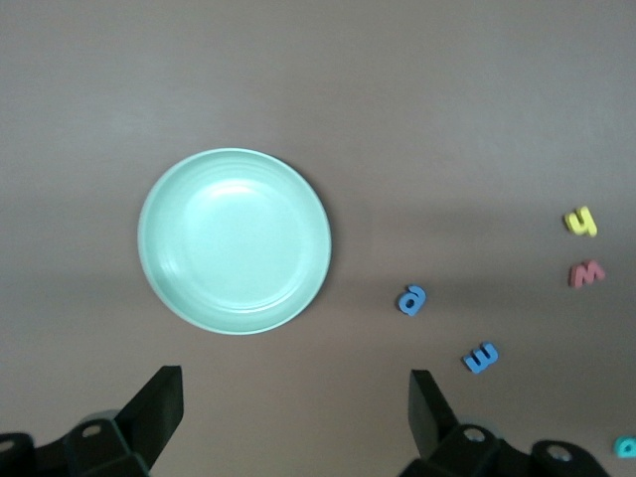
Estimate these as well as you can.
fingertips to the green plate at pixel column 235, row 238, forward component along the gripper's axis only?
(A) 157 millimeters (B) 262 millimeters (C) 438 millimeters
B
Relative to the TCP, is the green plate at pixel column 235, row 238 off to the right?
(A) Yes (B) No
B
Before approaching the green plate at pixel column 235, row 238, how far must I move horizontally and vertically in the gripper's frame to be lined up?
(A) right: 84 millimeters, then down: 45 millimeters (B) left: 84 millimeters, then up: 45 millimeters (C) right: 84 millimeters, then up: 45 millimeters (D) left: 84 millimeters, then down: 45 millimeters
B
